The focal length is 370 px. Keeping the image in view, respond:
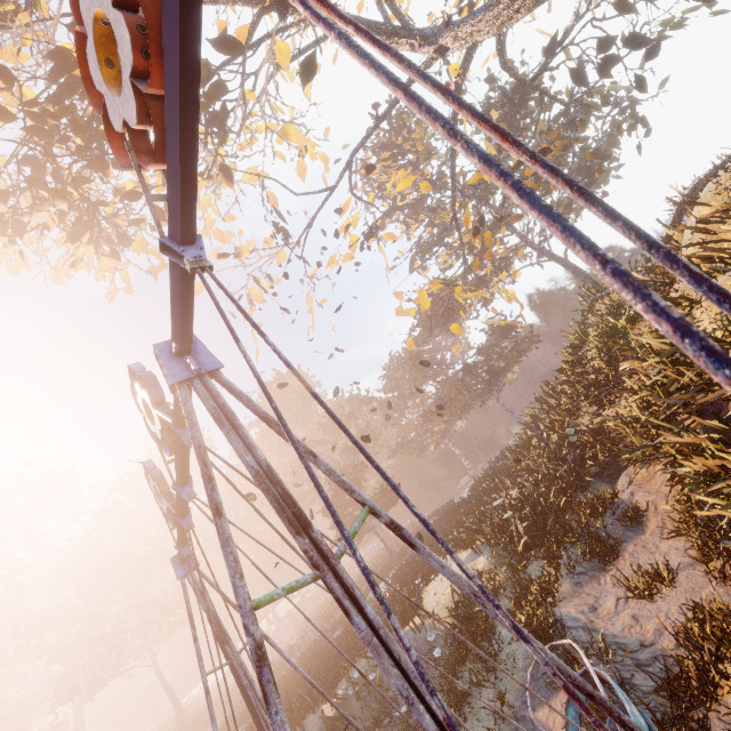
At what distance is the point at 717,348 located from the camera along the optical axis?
45 cm

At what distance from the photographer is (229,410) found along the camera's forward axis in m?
2.78

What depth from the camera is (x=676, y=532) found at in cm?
813

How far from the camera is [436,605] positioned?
12.4 m

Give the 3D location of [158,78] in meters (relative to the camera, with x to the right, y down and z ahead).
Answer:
(-1.01, -1.40, 1.79)

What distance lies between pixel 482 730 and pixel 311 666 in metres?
15.1

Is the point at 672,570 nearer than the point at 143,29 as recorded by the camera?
No

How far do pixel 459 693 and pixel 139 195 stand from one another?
1915cm

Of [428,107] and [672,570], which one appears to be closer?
[428,107]

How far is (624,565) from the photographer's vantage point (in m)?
8.55

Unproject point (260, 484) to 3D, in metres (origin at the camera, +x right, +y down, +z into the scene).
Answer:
(-0.72, 0.82, 2.51)

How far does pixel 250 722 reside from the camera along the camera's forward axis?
18484 mm

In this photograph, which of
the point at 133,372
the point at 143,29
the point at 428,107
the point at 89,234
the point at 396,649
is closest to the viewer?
the point at 428,107

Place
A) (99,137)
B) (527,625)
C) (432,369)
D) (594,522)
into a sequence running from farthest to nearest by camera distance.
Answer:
(432,369) → (99,137) → (594,522) → (527,625)

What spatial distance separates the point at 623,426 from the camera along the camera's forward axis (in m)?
11.2

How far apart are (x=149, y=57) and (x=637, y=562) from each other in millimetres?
10667

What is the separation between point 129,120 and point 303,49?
1645cm

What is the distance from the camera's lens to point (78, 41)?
89.3 inches

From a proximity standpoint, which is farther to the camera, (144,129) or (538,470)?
(538,470)

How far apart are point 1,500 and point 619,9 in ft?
265

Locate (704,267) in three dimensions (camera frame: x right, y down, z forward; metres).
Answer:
(8.28, -2.39, 8.94)

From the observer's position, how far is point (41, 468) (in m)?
53.3

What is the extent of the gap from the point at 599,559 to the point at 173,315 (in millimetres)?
11030
